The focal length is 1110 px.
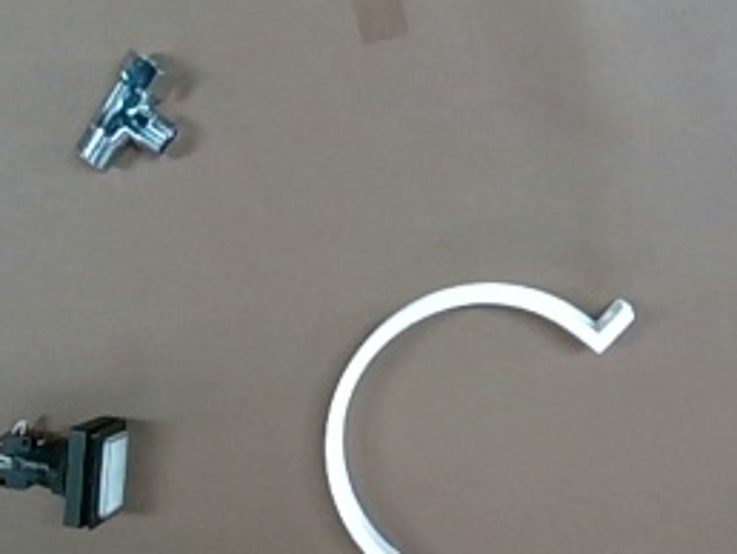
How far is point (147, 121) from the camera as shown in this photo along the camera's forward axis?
0.548 metres

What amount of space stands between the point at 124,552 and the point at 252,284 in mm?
156

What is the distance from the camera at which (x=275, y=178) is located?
1.836 ft

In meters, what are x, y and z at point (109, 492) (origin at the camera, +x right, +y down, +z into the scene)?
(-0.129, 0.108, 0.562)

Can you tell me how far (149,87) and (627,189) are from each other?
24.1 centimetres

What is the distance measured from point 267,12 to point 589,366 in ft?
0.786

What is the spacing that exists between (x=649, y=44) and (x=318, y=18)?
164 mm

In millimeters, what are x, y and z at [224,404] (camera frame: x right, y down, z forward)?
(-73, 65, 571)

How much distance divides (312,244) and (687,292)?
0.626ft

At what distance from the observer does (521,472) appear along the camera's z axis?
22.27 inches

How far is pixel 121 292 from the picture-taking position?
56.9 centimetres

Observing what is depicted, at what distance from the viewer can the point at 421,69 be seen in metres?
0.551

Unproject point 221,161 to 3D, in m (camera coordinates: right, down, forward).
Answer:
(-0.073, -0.058, 0.560)

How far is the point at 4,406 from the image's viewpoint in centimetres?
57.7

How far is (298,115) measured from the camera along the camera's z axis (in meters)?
0.556

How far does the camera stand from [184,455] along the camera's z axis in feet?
1.883

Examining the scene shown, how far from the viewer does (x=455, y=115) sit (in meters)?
0.552

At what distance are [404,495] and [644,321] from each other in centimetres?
15.2
